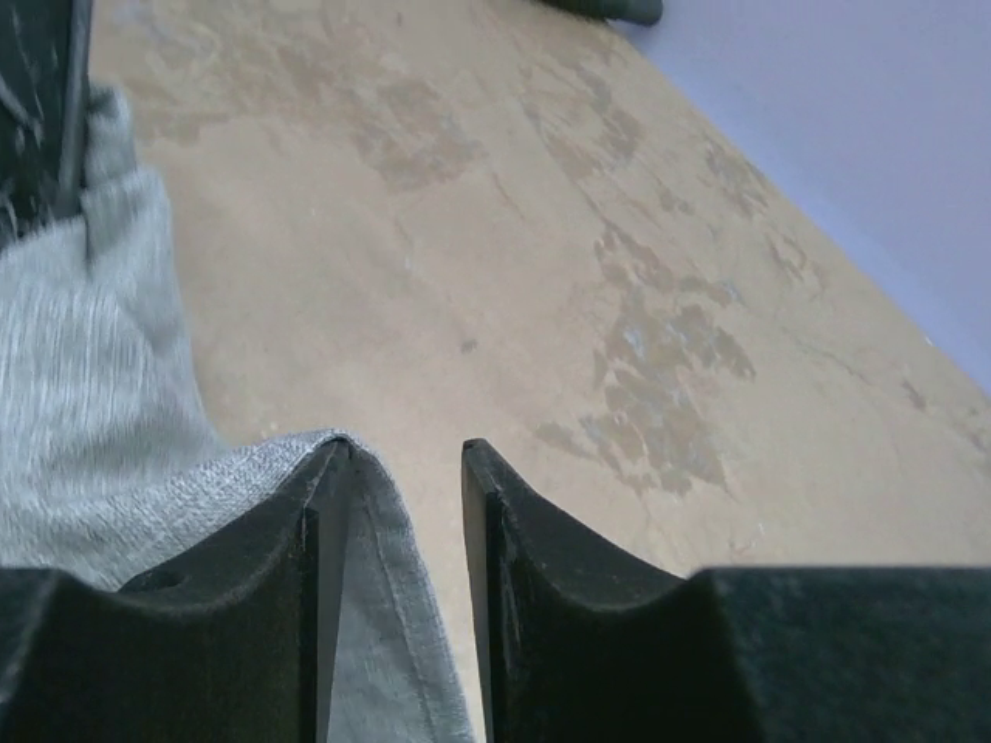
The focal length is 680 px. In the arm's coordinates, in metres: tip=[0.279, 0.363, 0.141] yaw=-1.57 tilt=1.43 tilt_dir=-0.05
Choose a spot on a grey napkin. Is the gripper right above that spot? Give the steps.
Grey napkin: at (82, 475)
Spot straight below the gripper: (293, 584)
Gap right in the image ≈ -0.065 m
Gap up in the image ≈ -0.009 m, ignoring height (the point only appears above the landing spot because of the viewpoint)
Image right, in the arm's axes = (cos(yaw), sin(yaw)) = (cos(-1.57), sin(-1.57)) = (0.001, -1.000)
Image up, in the arm's axes = (-sin(yaw), cos(yaw)) = (1.000, 0.001)
Move = gap right × image right + gap up × image up = -0.065 × (0.001, -1.000) + (-0.009) × (1.000, 0.001) = (-0.009, 0.065) m
Goal = tip + move = (0.279, 0.363) + (-0.009, 0.065) = (0.270, 0.428) m
Distance to move = √((-0.009)² + 0.065²) = 0.066 m
Lined up (within 0.02 m)? 0.066 ≥ 0.02, so no
